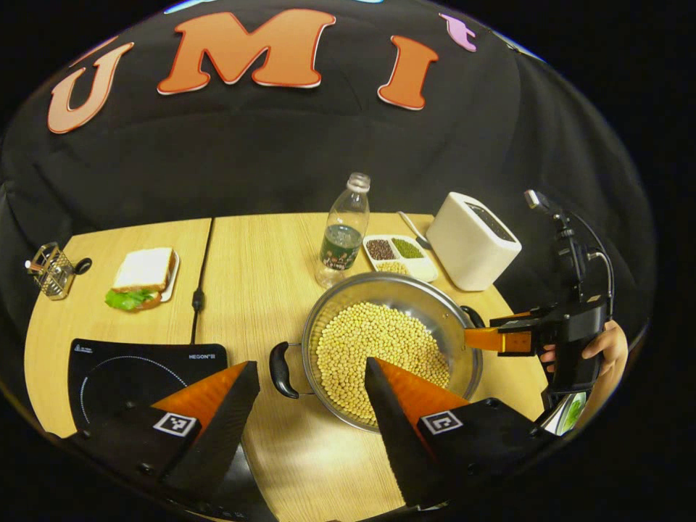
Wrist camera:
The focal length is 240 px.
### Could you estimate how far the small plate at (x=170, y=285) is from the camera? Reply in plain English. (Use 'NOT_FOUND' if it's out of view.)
From the viewpoint of this photo, the small plate at (x=170, y=285) is 0.308 m away.

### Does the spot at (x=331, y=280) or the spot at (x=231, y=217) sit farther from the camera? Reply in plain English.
Comparing how far the spot at (x=331, y=280) and the spot at (x=231, y=217) are from the camera, the farther is the spot at (x=231, y=217).

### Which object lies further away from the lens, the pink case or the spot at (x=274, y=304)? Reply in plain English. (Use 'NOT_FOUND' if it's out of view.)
NOT_FOUND

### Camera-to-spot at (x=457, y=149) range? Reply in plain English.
Measured from the camera, the spot at (x=457, y=149) is 0.524 m away.

